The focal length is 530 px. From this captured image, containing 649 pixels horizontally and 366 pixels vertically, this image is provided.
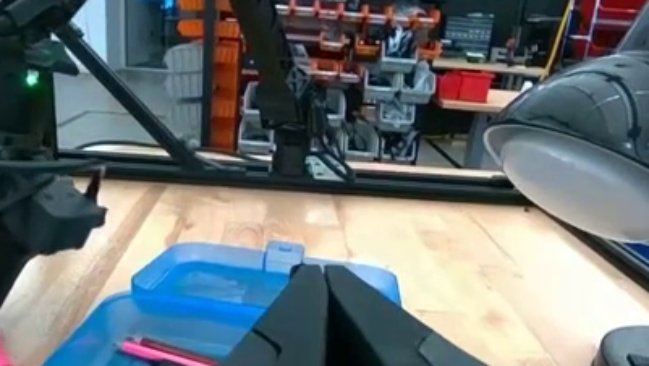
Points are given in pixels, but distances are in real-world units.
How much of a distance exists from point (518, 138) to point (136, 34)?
443.2 cm

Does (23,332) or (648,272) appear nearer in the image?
(23,332)

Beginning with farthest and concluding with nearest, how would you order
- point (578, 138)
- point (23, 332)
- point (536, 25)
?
1. point (536, 25)
2. point (23, 332)
3. point (578, 138)

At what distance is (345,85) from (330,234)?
1672 mm

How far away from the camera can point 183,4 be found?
2522mm

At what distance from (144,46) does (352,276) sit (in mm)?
4575

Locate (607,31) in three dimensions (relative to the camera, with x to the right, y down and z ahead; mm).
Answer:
(1797, -966, 3579)

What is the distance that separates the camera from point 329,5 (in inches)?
85.55

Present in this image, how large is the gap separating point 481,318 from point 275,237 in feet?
0.779

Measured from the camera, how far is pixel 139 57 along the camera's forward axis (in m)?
4.275

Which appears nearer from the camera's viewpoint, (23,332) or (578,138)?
(578,138)

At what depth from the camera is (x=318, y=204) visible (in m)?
0.723

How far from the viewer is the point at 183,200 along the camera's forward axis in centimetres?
69.1

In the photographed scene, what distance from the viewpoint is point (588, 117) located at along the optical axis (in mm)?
283

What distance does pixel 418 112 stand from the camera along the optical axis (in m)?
2.228

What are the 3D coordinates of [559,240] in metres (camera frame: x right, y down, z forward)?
(0.291, 0.072, 0.689)

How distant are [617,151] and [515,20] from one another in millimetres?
3749

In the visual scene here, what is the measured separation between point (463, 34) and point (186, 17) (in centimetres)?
186.3

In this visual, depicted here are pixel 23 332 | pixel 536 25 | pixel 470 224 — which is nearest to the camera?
pixel 23 332

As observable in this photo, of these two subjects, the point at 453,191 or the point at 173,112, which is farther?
the point at 173,112

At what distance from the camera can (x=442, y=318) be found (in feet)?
1.583

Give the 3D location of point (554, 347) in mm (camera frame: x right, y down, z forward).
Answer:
(190, 138, 458)

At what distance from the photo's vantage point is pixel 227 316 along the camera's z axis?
38.9 cm
